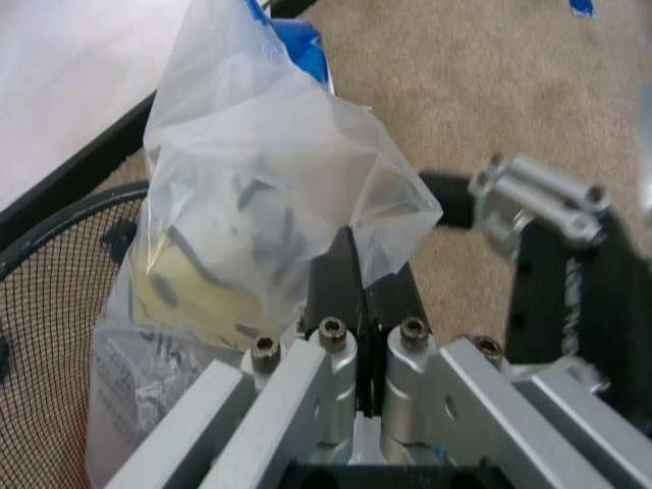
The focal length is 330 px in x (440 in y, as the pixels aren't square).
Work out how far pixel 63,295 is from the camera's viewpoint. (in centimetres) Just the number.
43.0
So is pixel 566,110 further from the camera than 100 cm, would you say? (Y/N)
N
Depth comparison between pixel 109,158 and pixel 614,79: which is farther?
pixel 614,79
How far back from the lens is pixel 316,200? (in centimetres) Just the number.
14.2
